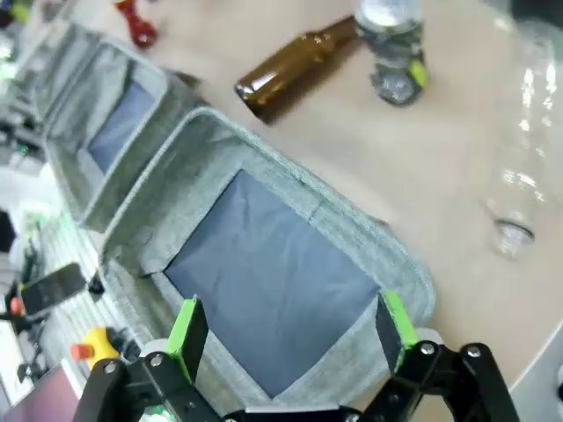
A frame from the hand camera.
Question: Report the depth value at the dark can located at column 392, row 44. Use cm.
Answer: 22.7

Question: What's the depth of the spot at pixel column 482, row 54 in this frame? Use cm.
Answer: 28.5

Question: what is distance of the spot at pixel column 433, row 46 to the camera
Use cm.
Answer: 31.0

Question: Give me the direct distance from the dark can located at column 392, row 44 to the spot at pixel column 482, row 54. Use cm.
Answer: 16.0

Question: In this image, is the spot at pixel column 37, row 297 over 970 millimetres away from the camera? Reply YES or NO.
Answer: NO

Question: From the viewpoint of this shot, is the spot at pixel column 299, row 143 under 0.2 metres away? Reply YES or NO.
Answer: NO

